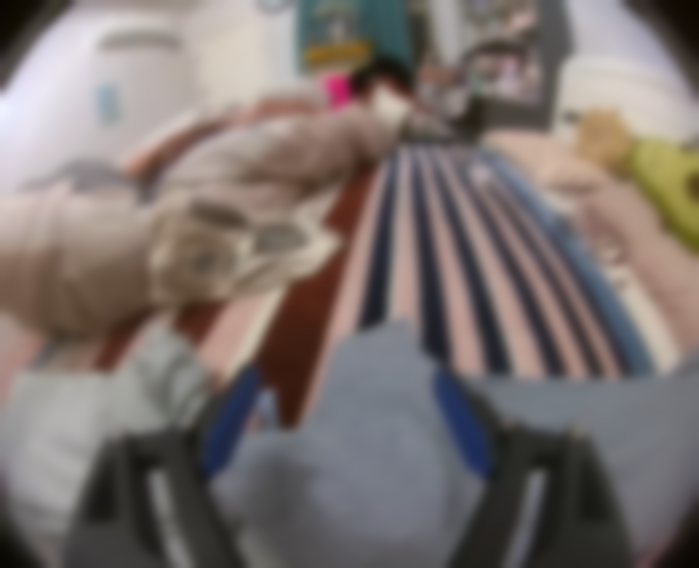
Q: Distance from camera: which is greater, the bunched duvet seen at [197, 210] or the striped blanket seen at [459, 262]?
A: the striped blanket
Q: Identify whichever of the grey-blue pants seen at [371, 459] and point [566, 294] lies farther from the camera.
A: point [566, 294]
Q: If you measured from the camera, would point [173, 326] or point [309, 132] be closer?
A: point [173, 326]
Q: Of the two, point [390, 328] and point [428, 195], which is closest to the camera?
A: point [390, 328]
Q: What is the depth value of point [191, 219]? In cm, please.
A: 31.6 centimetres
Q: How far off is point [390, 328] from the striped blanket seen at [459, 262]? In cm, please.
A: 18.0 centimetres
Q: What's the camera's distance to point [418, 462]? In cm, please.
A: 16.9 centimetres
